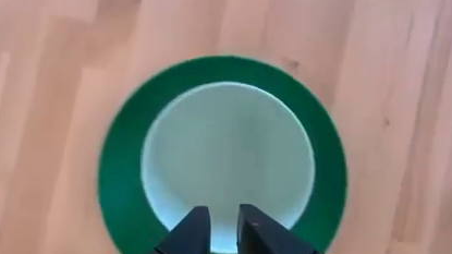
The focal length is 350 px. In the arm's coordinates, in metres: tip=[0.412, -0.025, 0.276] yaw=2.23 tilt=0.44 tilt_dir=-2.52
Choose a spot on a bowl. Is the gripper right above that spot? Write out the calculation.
Bowl: at (228, 170)
Spot straight below the gripper: (198, 202)
Gap right in the image ≈ 0.031 m
Gap up in the image ≈ 0.034 m
Image right, in the arm's axes = (cos(yaw), sin(yaw)) = (cos(2.23), sin(2.23)) = (-0.612, 0.790)
Image up, in the arm's axes = (-sin(yaw), cos(yaw)) = (-0.790, -0.612)
Move = gap right × image right + gap up × image up = 0.031 × (-0.612, 0.790) + 0.034 × (-0.790, -0.612) = (-0.046, 0.004) m
Target = tip + move = (0.412, -0.025) + (-0.046, 0.004) = (0.366, -0.021) m
Distance to move = √((-0.046)² + 0.004²) = 0.046 m
Lined up (within 0.02 m)? 0.046 ≥ 0.02, so no
